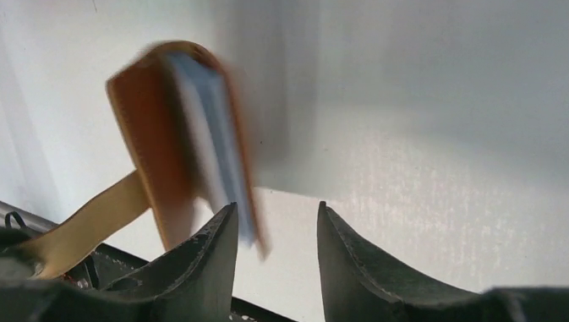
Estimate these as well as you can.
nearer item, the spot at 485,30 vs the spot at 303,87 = the spot at 485,30
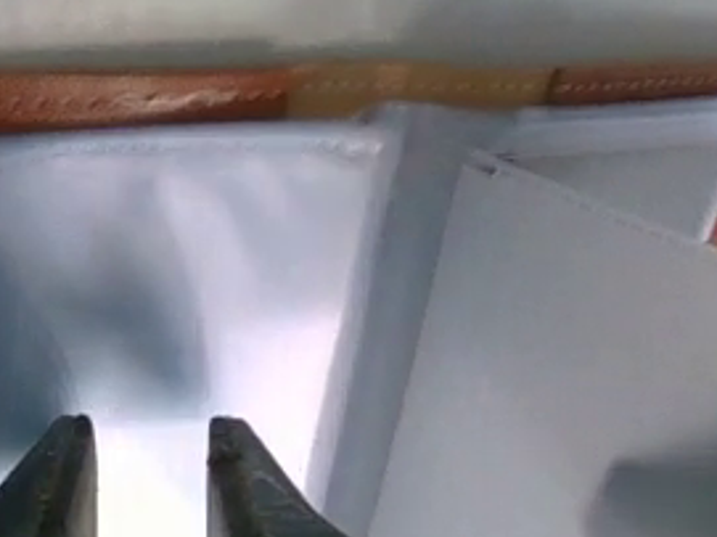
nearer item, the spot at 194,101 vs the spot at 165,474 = the spot at 194,101
